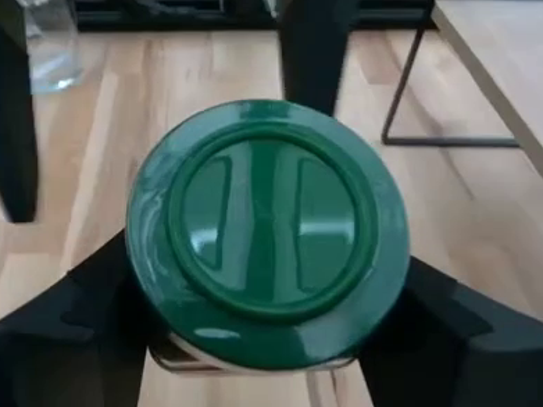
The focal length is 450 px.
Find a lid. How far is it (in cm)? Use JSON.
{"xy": [267, 229], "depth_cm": 7.2}
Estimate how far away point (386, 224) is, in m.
0.073
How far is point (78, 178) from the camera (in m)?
0.420
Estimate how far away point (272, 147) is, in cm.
7.8
